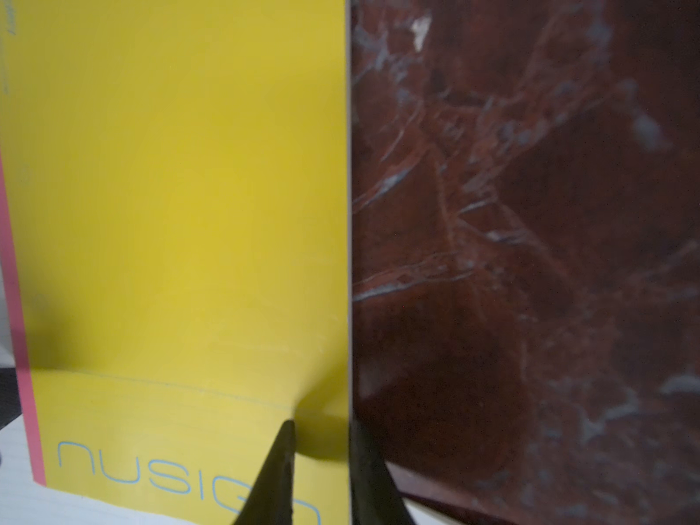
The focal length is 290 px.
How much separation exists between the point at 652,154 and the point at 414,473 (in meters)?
0.097

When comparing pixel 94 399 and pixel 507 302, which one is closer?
pixel 507 302

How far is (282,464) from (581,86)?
4.18 inches

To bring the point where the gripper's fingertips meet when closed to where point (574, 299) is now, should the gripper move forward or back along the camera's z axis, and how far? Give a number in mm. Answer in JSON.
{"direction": "back", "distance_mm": 18}

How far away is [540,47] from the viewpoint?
6.9 centimetres

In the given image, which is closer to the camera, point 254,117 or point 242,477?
point 254,117

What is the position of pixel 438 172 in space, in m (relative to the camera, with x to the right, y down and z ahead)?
(0.022, -0.021, 0.078)

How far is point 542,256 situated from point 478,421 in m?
0.046

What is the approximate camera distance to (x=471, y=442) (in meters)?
0.088

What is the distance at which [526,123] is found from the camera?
7.2 cm

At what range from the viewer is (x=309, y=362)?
0.092m

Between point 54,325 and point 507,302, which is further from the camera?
point 54,325

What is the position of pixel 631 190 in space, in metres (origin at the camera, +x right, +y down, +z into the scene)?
(0.060, -0.014, 0.070)

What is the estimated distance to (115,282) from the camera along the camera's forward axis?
99 mm

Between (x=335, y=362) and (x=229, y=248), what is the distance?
0.154ft

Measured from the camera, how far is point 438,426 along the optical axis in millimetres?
90

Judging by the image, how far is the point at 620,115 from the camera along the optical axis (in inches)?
2.70

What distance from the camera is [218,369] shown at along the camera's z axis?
98mm

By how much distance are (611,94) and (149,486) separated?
0.187m

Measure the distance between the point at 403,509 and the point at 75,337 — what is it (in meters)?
0.130

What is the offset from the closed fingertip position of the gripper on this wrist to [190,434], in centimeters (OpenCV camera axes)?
(-5.1, 0.9, 1.0)

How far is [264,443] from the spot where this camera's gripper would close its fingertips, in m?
0.023

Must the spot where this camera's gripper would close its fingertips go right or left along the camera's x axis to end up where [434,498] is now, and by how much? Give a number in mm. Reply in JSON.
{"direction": "right", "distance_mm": 35}

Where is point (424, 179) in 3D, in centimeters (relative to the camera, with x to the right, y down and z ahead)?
(1.9, -2.0, 7.9)

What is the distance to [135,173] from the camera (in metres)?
0.091
